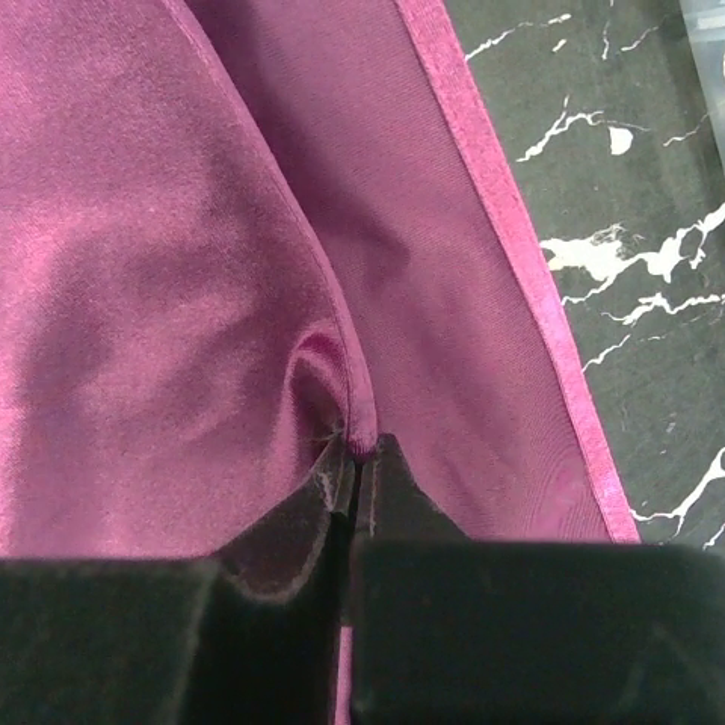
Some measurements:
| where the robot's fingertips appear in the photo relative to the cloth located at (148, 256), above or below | below |
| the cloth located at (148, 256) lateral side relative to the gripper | left |
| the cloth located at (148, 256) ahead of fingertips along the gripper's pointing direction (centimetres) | 2 |
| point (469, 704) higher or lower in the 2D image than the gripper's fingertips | lower |
